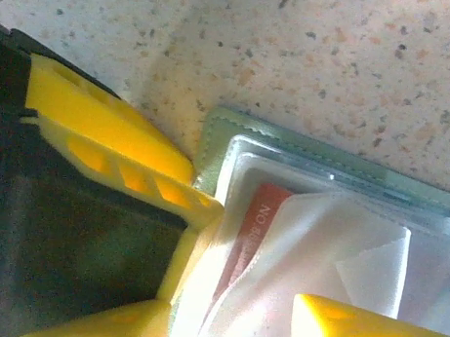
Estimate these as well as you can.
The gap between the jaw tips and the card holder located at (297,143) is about 5cm.
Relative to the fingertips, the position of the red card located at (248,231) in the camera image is higher.
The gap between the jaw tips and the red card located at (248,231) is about 4cm.
